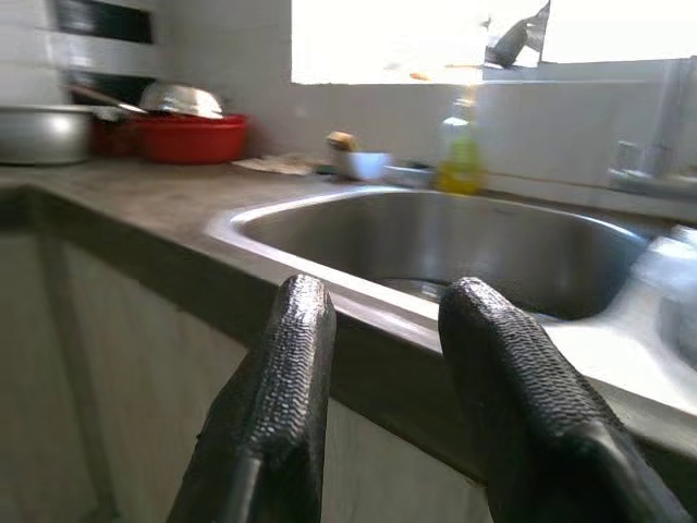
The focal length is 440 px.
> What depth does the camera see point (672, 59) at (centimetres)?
Depth: 65.4 centimetres.
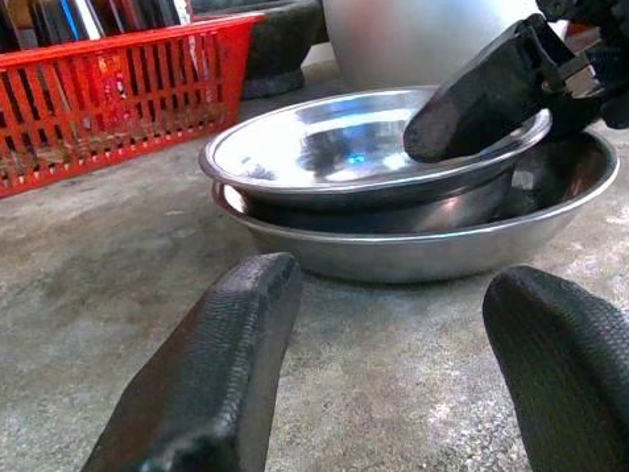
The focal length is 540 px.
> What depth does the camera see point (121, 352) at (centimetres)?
Depth: 18.0 centimetres.
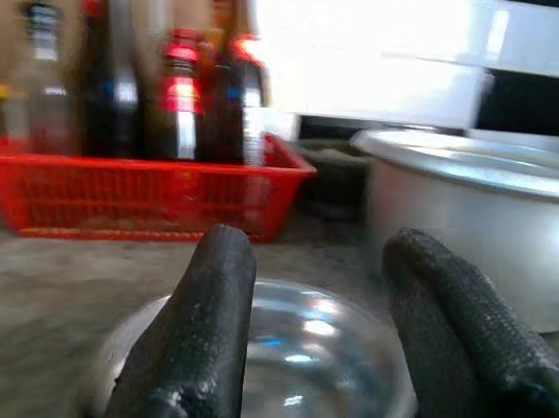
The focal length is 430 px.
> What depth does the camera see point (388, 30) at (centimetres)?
Depth: 61.9 centimetres.
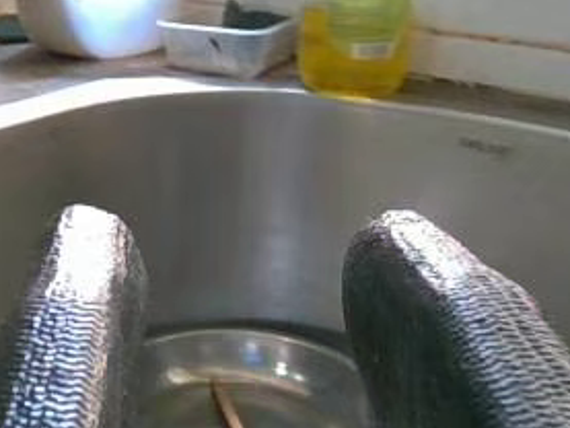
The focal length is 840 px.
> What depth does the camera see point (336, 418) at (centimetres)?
Depth: 51.2 centimetres.
